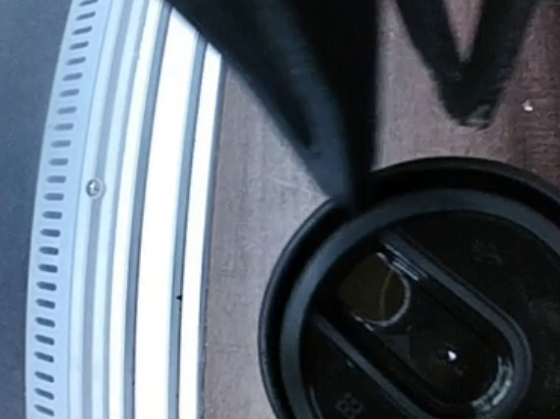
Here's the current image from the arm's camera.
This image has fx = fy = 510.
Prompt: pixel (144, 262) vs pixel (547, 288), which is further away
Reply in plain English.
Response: I think pixel (144, 262).

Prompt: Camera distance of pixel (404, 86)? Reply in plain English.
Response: It's 0.233 m away.

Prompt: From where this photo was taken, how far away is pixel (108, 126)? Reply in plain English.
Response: It's roughly 0.291 m from the lens.

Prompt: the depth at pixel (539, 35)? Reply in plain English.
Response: About 0.213 m from the camera.

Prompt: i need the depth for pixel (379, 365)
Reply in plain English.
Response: Around 0.115 m.

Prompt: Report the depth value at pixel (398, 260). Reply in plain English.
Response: Pixel (398, 260) sits about 0.116 m away.

